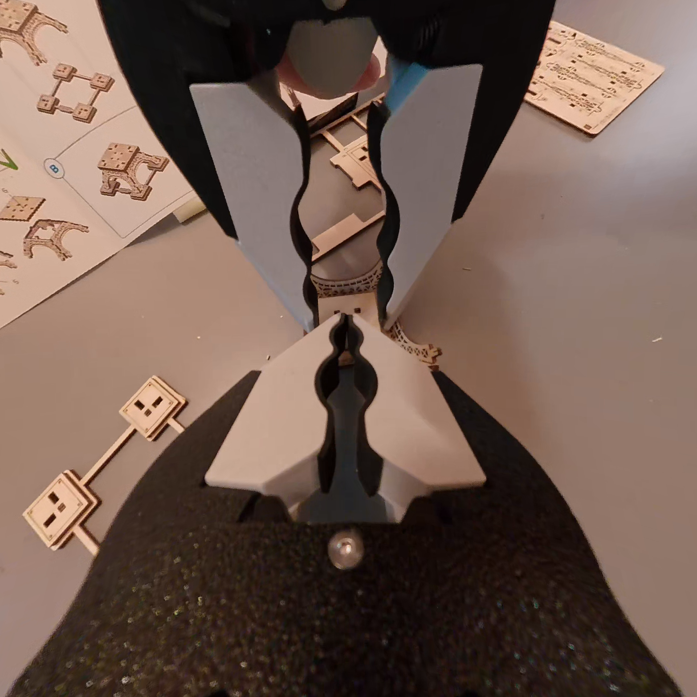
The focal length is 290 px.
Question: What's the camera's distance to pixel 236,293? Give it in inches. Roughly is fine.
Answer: 7

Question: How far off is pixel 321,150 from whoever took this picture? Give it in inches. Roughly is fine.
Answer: 8

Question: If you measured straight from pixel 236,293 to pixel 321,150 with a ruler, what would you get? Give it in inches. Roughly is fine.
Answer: 5

